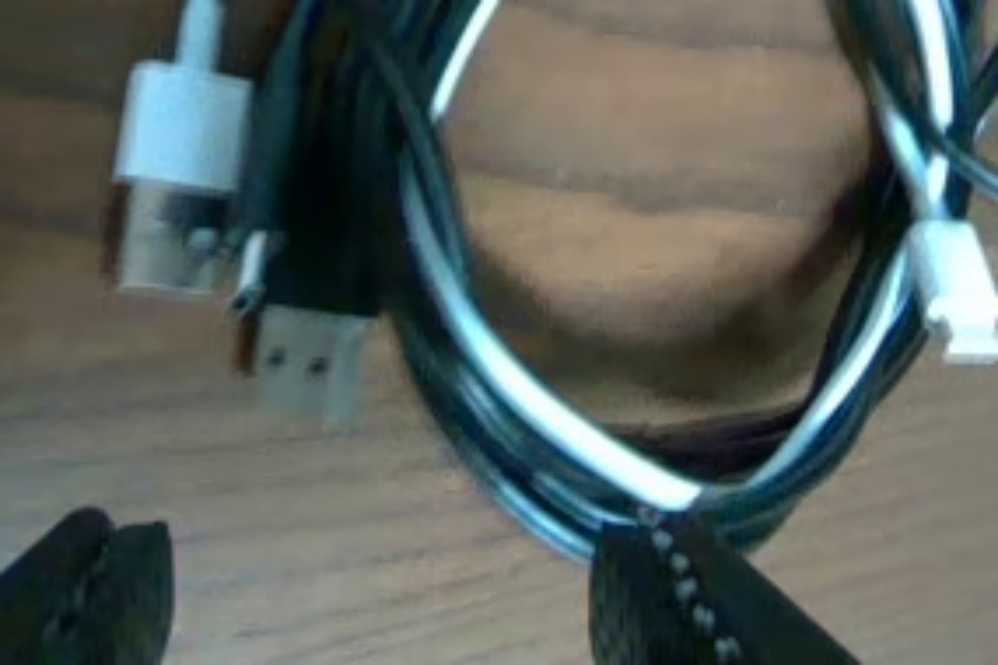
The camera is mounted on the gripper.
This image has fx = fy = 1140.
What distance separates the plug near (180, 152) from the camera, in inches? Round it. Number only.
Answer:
5
